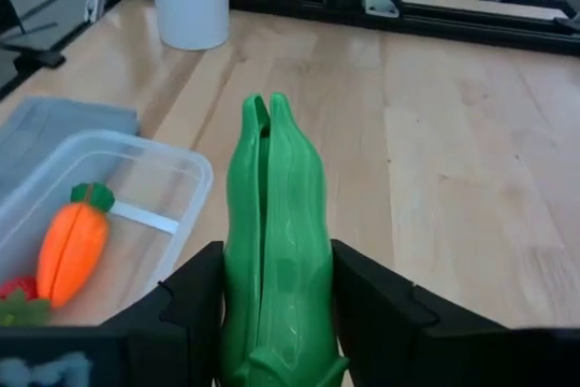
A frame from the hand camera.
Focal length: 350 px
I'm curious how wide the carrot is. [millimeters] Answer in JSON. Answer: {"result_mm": 37}
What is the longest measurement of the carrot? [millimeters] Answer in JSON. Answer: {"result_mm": 84}
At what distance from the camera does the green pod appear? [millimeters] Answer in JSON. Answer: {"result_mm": 74}
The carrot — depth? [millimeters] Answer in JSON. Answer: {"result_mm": 228}
